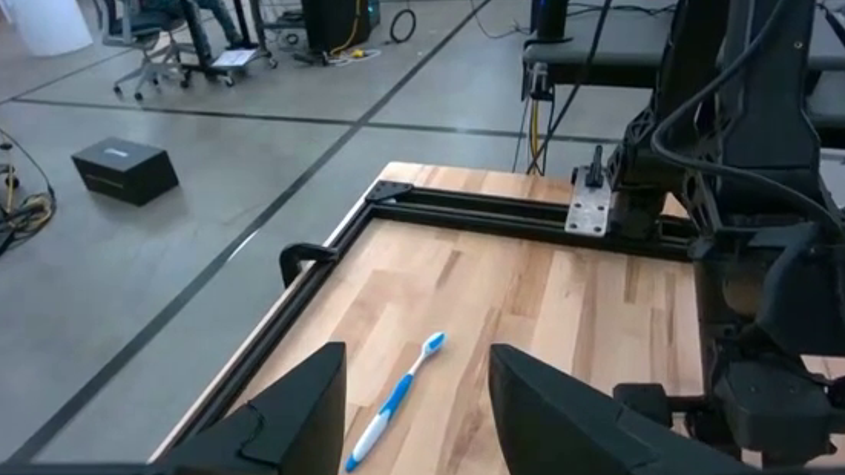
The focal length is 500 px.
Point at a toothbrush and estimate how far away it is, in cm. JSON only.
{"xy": [434, 342], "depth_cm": 53.8}
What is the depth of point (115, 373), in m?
1.732
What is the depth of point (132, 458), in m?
1.455
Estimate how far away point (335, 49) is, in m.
4.297
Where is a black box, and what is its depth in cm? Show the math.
Position in the image: (124, 166)
Endpoints: (72, 158), (176, 183)
Apparent span = sqrt((176 - 72)**2 + (183 - 158)**2) = 107 px
Actual span ~ 60.6 cm
Distance from the camera = focal length * actual span / apparent span = 500 * 60.6 / 107 = 283.2 cm
